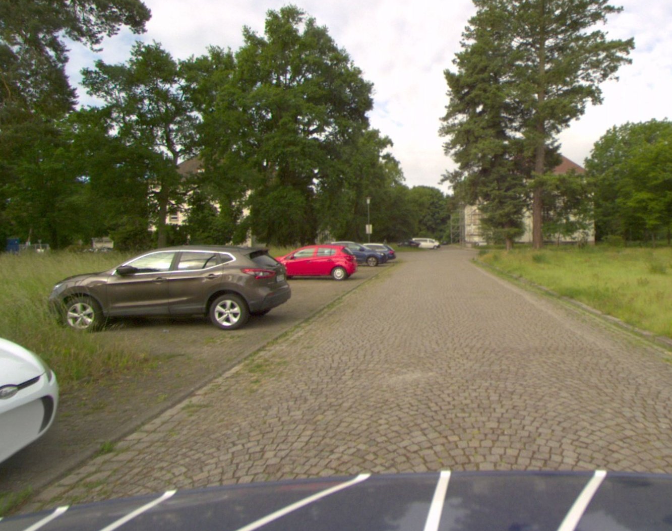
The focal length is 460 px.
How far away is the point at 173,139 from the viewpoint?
42.8 meters

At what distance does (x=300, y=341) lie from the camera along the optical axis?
8.87m

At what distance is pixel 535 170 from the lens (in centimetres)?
4057

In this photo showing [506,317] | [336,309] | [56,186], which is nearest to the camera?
[506,317]

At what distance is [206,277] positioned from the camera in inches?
372

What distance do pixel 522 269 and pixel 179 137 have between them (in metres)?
33.9

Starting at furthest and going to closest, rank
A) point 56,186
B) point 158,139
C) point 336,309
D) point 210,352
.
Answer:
point 56,186
point 158,139
point 336,309
point 210,352

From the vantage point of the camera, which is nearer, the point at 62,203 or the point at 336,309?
the point at 336,309

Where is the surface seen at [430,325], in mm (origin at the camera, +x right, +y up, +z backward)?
(1863, -1178, -8815)

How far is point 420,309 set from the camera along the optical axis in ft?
35.2

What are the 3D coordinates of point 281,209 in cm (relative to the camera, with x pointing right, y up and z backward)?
(-489, 558, -4763)

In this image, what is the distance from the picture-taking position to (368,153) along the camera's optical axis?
49.4 m

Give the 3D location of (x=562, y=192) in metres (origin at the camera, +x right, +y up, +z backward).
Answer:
(18.52, 5.90, -34.35)

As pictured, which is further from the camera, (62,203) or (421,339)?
(62,203)

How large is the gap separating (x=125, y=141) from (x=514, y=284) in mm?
29100

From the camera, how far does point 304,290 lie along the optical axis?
17.1 metres

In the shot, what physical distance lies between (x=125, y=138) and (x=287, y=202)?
48.1ft

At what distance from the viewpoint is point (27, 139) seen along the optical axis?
27227 mm

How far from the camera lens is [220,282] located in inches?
364

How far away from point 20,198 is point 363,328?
5447 centimetres

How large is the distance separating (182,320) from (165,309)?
0.55m

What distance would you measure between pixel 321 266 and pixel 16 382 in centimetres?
1538

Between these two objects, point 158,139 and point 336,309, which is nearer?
point 336,309
